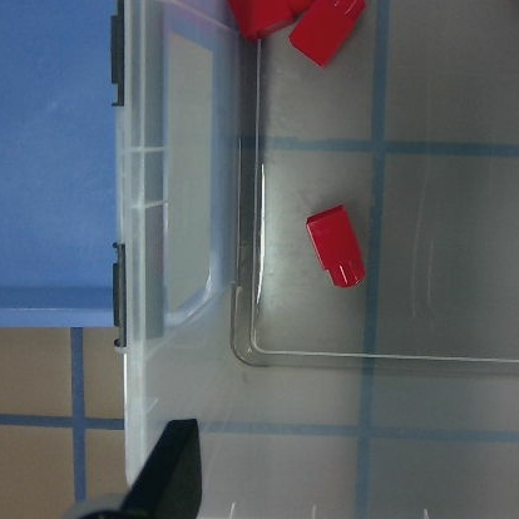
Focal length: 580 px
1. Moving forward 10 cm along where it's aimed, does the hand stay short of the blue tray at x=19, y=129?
Yes
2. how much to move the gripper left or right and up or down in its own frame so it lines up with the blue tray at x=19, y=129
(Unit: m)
Go 0.250 m to the left and 0.094 m up.
